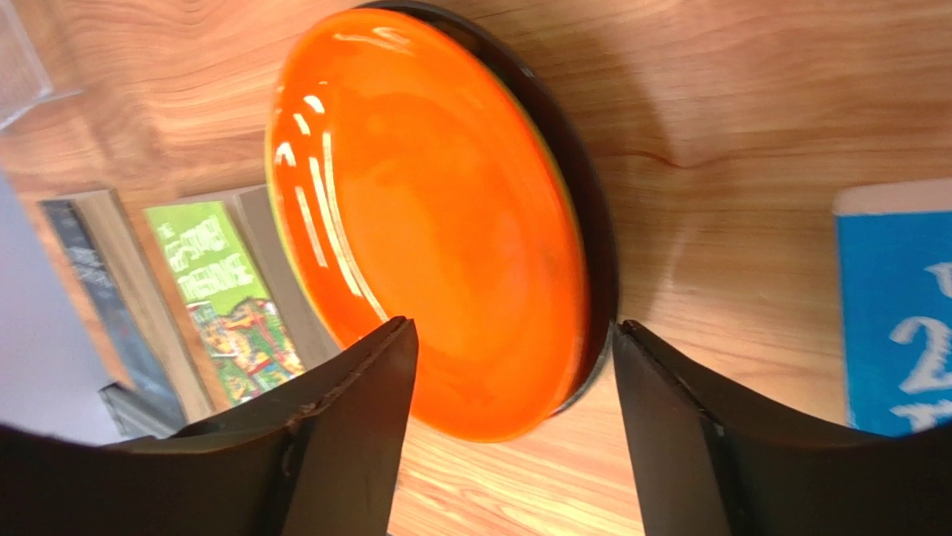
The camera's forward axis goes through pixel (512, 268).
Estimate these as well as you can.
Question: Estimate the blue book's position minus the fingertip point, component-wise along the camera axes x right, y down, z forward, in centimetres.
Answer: (8.6, -0.9, -4.5)

